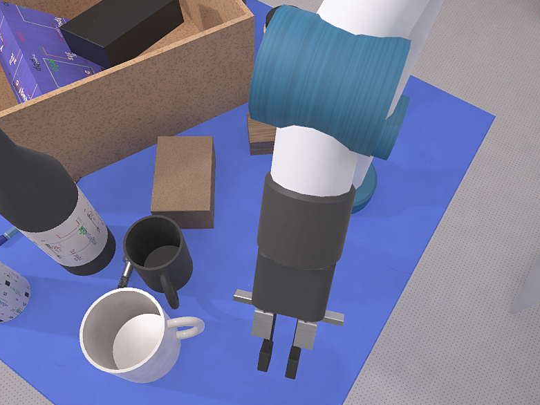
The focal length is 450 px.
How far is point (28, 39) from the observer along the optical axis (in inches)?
24.25

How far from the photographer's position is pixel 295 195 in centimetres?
30.2

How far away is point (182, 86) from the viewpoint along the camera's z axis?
2.065 feet

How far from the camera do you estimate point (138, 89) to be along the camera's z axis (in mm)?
589

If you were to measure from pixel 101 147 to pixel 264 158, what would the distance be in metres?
0.238

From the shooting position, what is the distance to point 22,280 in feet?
1.879

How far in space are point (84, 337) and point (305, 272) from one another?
26.7cm

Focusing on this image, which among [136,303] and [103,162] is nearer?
[136,303]

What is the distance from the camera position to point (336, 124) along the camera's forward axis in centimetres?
27.4

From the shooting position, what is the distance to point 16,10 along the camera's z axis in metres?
0.644

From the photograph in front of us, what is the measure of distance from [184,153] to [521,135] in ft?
5.765

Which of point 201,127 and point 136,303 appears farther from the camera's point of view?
point 201,127

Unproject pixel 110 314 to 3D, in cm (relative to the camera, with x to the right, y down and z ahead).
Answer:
(-18.4, 12.9, 51.8)

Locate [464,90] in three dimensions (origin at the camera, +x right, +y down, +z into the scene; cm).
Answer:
(87.1, -50.2, 200.3)

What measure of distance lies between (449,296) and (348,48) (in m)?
1.499

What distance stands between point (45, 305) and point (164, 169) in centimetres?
23.3

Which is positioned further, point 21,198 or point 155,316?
point 155,316

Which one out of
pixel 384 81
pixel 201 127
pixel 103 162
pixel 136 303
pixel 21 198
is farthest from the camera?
pixel 201 127

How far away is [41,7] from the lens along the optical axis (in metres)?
0.738

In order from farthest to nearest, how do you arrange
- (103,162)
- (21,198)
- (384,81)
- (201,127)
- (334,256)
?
(201,127), (103,162), (21,198), (334,256), (384,81)

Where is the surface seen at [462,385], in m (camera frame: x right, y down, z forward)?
(0.620, 0.589, 1.447)

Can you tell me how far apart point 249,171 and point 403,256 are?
25.7 centimetres

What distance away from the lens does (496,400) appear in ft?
4.691
